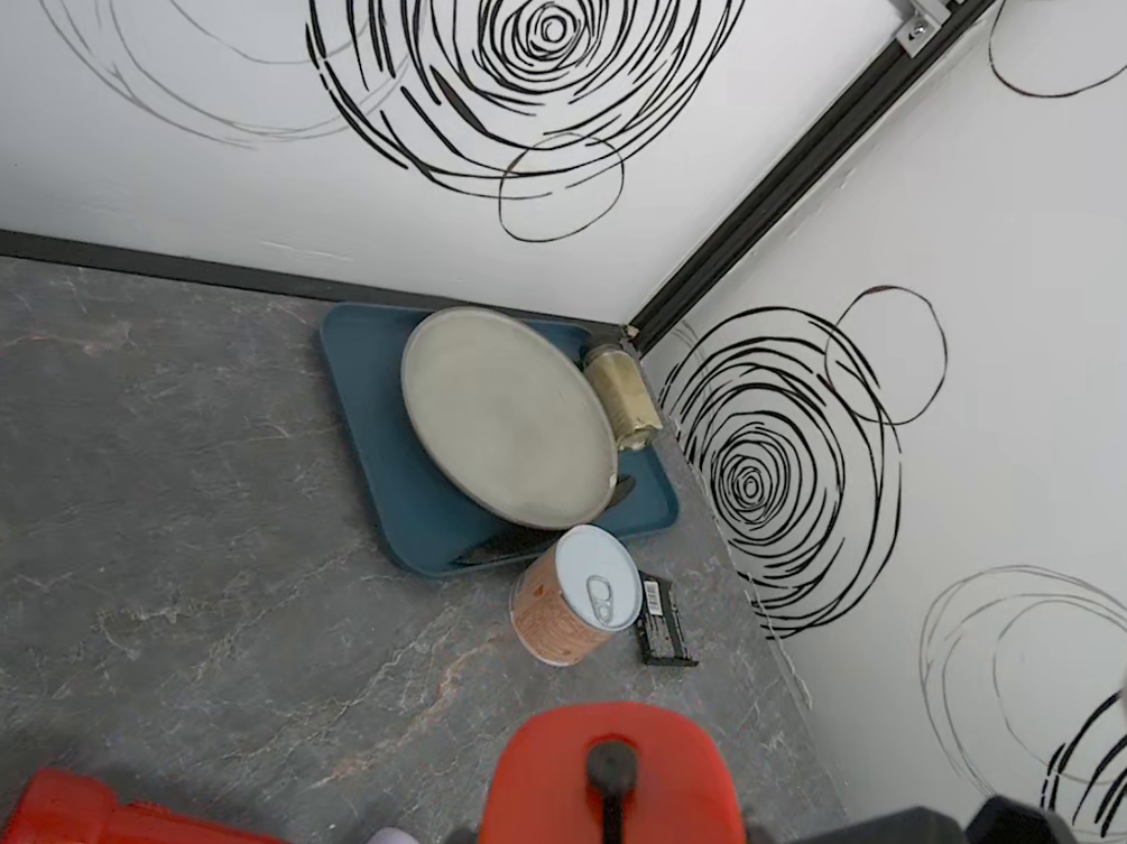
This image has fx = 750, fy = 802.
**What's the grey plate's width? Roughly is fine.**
8 inches

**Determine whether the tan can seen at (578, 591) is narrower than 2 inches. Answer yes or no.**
No

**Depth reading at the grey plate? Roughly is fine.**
25 inches

